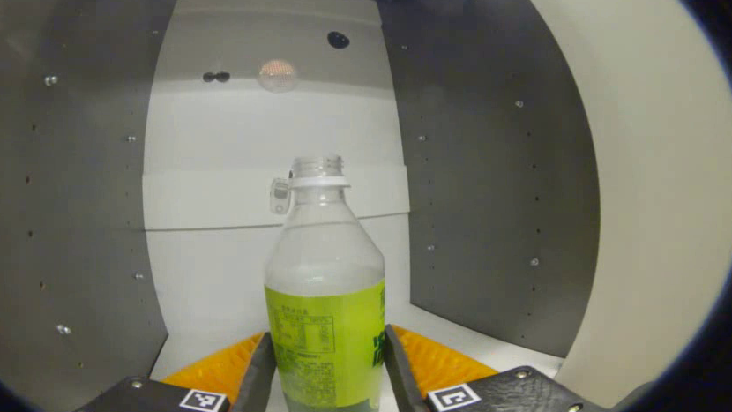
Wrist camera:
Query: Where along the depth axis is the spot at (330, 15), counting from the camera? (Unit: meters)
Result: 0.377 m.
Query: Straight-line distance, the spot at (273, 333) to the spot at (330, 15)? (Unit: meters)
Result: 0.511 m.
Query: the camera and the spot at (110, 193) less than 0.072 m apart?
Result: No.
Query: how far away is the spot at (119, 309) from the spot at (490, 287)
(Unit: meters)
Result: 0.362 m.
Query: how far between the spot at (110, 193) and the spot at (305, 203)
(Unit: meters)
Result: 0.192 m.
